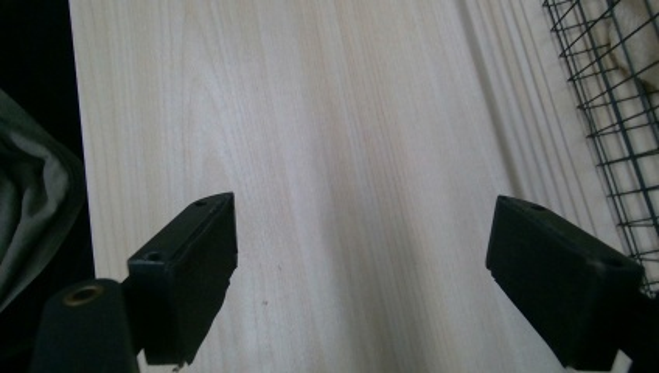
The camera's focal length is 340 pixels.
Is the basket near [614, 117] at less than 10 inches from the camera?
Yes.

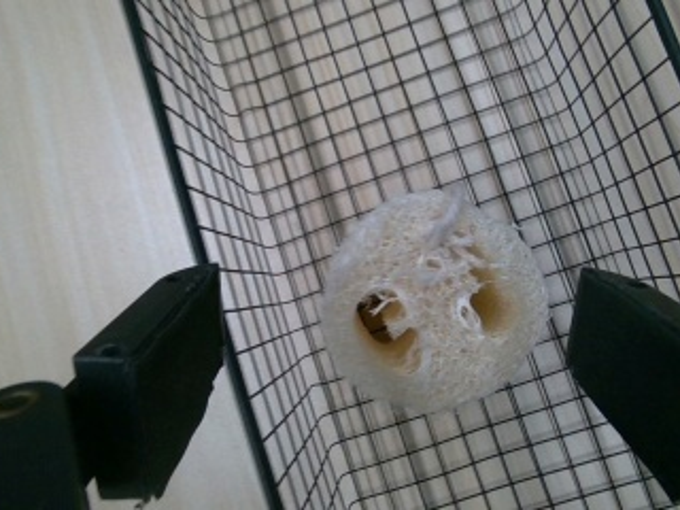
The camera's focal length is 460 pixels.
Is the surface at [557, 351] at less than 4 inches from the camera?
No.

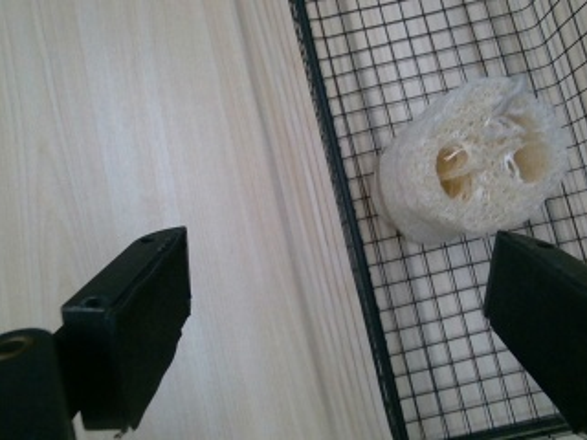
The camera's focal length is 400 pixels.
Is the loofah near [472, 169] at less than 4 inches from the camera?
No.

